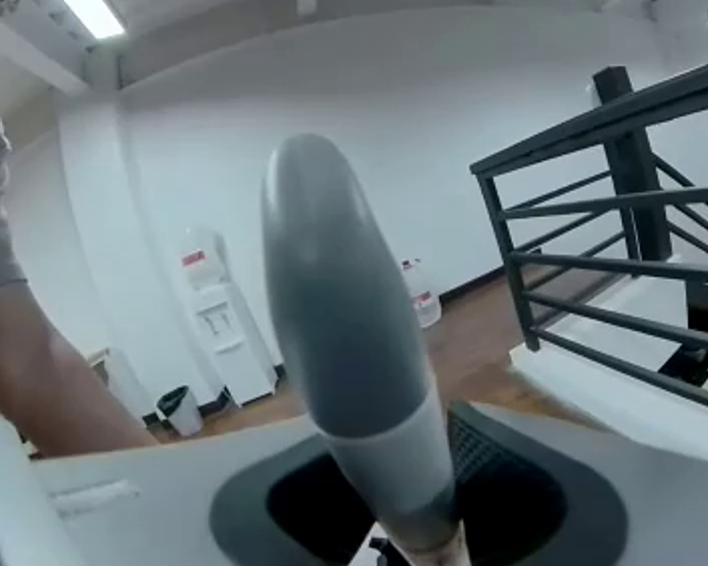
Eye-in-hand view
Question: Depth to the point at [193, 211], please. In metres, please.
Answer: Close to 2.265 metres.

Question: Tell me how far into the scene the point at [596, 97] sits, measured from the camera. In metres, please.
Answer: Somewhere near 1.201 metres.

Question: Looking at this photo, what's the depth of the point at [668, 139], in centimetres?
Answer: Depth: 242.2 centimetres.

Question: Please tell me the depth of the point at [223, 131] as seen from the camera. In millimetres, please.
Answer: About 2178 millimetres.

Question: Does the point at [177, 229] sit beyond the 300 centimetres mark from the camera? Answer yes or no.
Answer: No.

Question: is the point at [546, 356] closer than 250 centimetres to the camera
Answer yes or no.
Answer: Yes.

